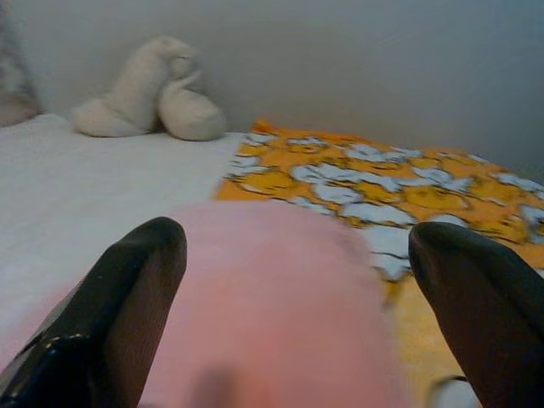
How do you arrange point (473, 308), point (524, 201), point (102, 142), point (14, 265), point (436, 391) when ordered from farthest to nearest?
point (102, 142)
point (524, 201)
point (14, 265)
point (436, 391)
point (473, 308)

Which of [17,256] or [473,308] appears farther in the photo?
[17,256]

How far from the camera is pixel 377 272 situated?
0.43 metres

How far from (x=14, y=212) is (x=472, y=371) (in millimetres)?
678

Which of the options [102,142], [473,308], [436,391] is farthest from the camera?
[102,142]

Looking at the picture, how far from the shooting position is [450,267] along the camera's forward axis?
0.271 feet

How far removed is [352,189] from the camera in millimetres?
726

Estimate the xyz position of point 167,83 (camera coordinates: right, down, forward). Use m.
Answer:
(-0.313, -0.345, 1.001)

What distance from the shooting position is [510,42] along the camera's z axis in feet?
3.09

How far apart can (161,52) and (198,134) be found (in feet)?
0.82

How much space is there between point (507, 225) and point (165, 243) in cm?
67.4

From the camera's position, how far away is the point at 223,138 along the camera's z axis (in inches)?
41.39

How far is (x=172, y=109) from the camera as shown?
0.99 metres

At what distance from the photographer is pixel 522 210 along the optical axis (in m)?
0.67

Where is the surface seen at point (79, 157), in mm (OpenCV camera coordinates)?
(-473, -107, 830)

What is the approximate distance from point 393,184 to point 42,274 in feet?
2.21

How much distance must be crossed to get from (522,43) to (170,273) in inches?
47.06

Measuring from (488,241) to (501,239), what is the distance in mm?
565

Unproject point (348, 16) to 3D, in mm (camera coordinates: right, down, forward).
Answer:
(207, -517, 955)

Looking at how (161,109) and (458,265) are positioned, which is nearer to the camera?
(458,265)

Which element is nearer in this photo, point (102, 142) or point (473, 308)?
point (473, 308)

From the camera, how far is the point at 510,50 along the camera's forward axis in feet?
3.14

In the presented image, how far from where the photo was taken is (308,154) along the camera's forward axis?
0.94 metres
